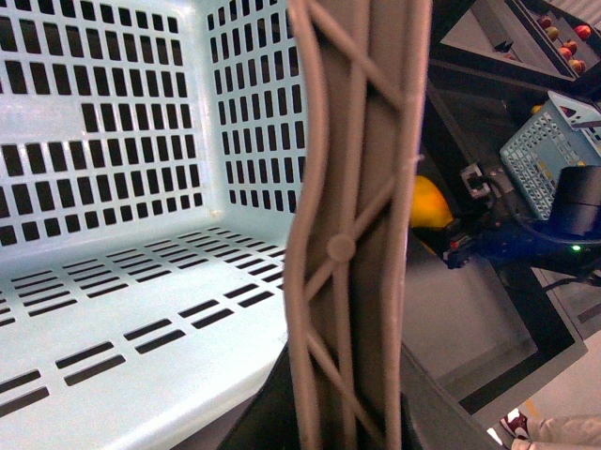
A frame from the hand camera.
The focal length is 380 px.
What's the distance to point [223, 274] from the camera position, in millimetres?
approximately 260 millimetres
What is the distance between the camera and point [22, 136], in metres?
approximately 0.259 metres
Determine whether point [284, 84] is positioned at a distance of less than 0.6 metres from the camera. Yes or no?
yes
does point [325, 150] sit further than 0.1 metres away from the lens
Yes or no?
no
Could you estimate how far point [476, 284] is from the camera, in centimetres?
approximately 75.2 centimetres
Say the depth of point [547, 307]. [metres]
approximately 0.733 metres
